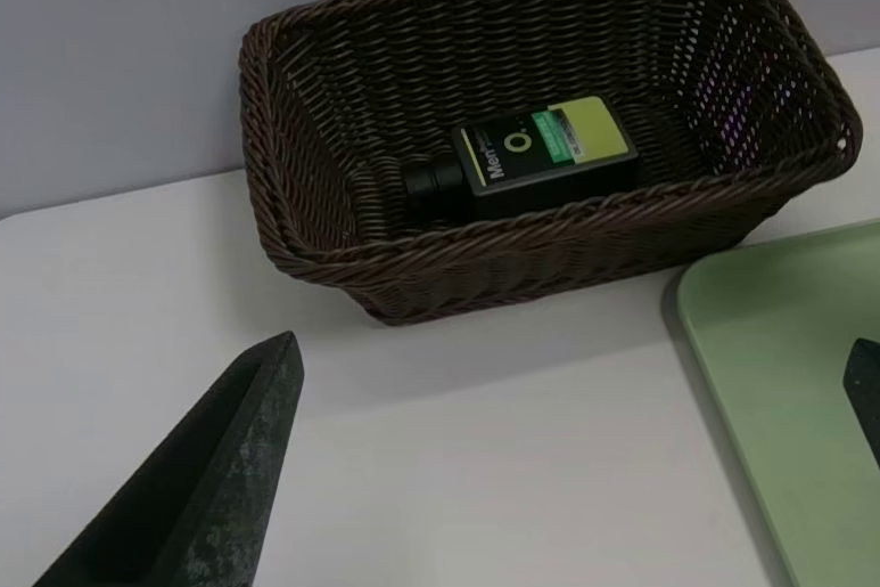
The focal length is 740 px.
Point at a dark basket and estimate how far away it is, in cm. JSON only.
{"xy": [386, 64], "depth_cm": 44.5}
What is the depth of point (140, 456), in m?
0.40
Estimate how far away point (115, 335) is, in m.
0.44
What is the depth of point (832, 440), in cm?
37.7
